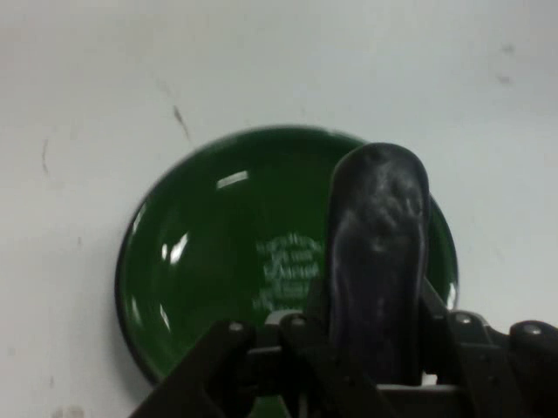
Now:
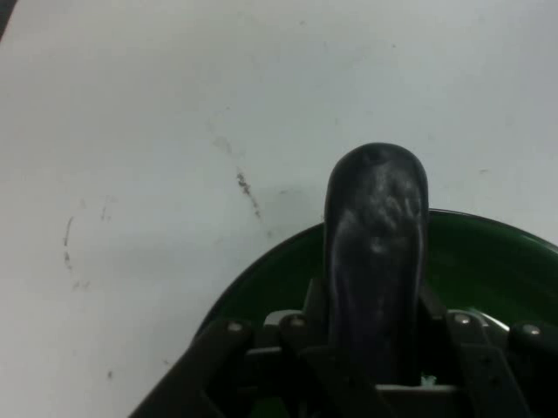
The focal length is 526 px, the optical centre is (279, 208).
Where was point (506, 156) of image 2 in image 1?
[365, 97]
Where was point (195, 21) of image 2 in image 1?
out of view
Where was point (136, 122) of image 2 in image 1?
[96, 70]
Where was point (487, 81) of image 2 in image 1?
[360, 45]
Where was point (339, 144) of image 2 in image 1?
[250, 88]
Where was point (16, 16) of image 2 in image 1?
out of view
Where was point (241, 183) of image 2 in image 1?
[174, 114]
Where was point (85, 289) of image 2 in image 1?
[60, 186]
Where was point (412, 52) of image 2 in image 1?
[309, 22]
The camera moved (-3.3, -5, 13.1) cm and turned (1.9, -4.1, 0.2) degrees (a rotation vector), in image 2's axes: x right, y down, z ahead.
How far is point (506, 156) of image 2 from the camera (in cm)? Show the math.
Same point in image 1: (365, 97)
Lens distortion: small
Without the rotation = (365, 97) rotated by (-1.9, 4.1, -0.2) degrees = (403, 113)
Parallax in x = 403 - 506 = -103 px
Pixels from centre = 403 - 279 = 124 px
Depth = (focal length * move right - pixels from centre * move ahead) / parallax = (526 * (-3.3) - 124 * 13.1) / (-103) = (-1735.8 - 1624.4) / (-103) = -3360.2 / (-103) = 32.6 cm
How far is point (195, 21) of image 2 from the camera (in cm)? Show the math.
Same point in image 1: out of view, so can't triangulate
Estimated depth: about 45.4 cm
